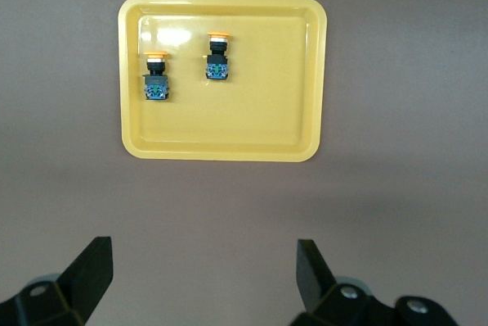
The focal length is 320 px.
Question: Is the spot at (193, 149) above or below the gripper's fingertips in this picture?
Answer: In the picture, the spot at (193, 149) is above the gripper's fingertips.

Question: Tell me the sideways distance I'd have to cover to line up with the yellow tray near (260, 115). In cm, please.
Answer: My estimate is 7.0 cm to the right.

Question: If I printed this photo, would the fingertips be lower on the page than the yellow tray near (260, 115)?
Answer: Yes.

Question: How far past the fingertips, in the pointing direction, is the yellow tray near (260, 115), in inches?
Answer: Around 15.7 in forward.

